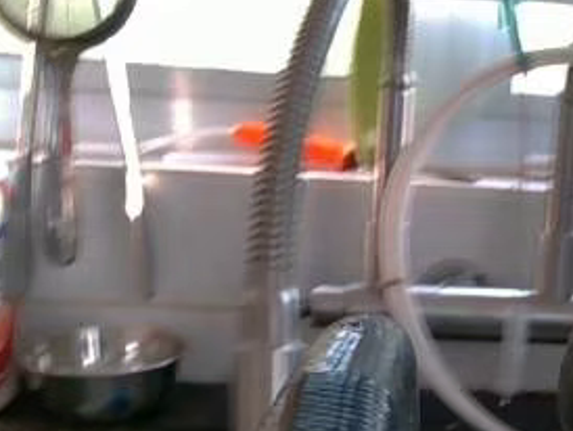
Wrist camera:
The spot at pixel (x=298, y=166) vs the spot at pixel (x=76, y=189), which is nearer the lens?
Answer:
the spot at pixel (x=298, y=166)
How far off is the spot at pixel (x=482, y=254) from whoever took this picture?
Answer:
483 millimetres
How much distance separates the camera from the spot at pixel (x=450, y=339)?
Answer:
442 millimetres
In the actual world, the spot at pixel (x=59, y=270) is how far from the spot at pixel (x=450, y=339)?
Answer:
219 millimetres
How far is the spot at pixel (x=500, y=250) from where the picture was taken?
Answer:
479 millimetres
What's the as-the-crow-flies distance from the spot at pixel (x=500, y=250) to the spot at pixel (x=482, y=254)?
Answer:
12 millimetres
